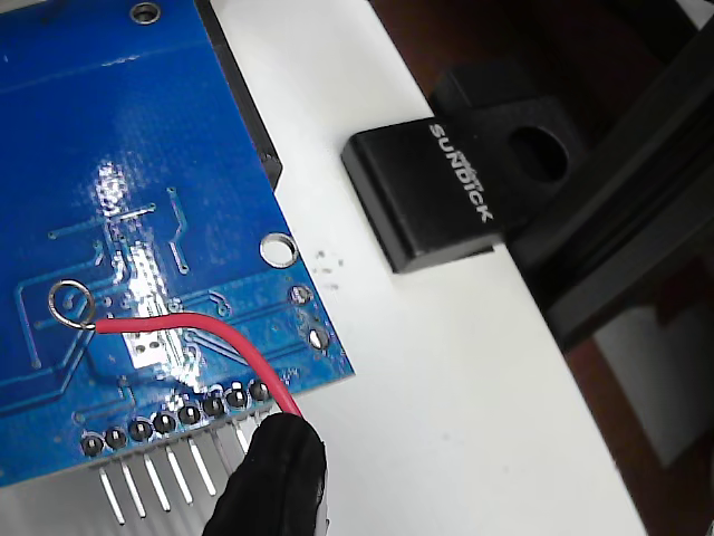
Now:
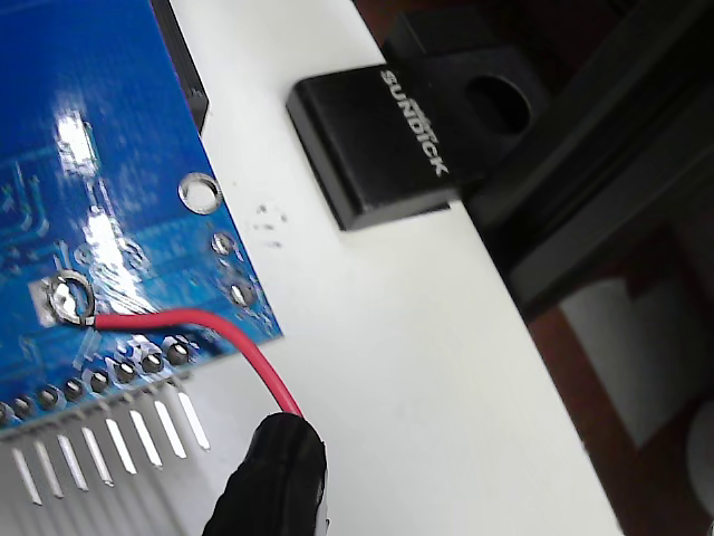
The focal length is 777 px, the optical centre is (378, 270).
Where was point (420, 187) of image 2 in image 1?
[467, 232]
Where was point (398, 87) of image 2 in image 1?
[446, 139]
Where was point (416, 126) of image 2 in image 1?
[463, 176]
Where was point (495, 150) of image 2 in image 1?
[535, 197]
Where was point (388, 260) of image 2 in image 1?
[438, 301]
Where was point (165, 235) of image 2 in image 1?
[248, 287]
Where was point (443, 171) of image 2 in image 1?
[488, 217]
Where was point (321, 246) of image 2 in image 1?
[376, 288]
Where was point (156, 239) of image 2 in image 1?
[240, 291]
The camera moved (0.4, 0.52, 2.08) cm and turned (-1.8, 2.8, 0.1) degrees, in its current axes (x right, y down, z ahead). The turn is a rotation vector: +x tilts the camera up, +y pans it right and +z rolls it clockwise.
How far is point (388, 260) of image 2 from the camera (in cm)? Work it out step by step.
Same point in image 1: (438, 301)
Lens distortion: small
Without the rotation = (438, 301) rotated by (1.8, -2.8, -0.1) degrees = (400, 276)
Disparity in y = 276 − 260 = 16 px
Pixels from centre = 276 − 270 = 6 px
Depth = (focal length × move down − pixels from centre × move ahead) ÷ disparity = (777 × 0.52 − 6 × 2.08) ÷ 16 = (404.04 − 12.48) ÷ 16 = 391.56 ÷ 16 = 24.5 cm
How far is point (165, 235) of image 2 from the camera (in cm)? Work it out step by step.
Same point in image 1: (248, 287)
Lens distortion: too large to triangulate
Estimated depth ≈ 13.4 cm
